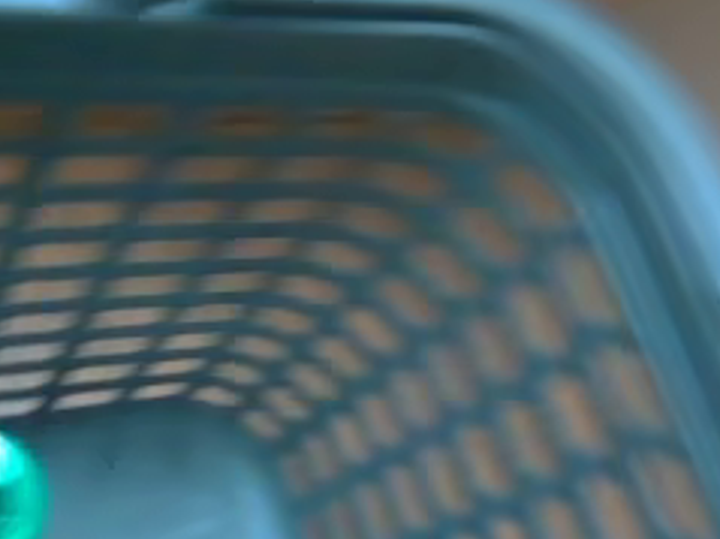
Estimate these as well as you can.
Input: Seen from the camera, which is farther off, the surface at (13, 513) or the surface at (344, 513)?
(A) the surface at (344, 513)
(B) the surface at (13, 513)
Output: A
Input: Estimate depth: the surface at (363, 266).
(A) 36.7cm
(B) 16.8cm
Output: A
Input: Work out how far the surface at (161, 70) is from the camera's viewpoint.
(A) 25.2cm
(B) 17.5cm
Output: A
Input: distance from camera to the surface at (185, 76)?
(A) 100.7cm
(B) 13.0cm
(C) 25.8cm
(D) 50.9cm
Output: C
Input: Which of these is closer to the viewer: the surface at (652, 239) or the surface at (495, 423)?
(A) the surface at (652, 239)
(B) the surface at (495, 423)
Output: A
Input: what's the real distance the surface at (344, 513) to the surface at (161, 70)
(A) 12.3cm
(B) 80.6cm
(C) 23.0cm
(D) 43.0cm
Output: C
